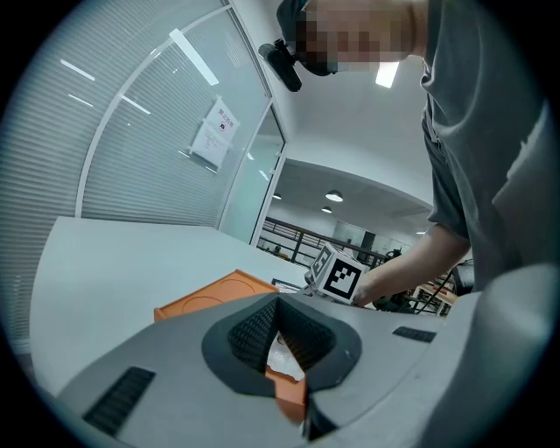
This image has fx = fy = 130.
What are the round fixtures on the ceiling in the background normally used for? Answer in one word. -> Lighting
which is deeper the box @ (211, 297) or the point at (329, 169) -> It's the point at (329, 169).
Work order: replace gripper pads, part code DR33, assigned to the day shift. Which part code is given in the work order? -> DR33
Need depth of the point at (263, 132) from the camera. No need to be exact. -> Its depth is about 1.5 m.
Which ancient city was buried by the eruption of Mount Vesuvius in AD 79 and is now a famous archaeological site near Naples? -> The city was Pompeii.
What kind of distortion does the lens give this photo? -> Wide-angle fisheye distortion
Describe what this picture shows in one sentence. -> A gripper with dark jaws is in the foreground at a white table with an orange tray on it, while a person in a grey shirt leans over from the right near a cube with black-and-white markers.
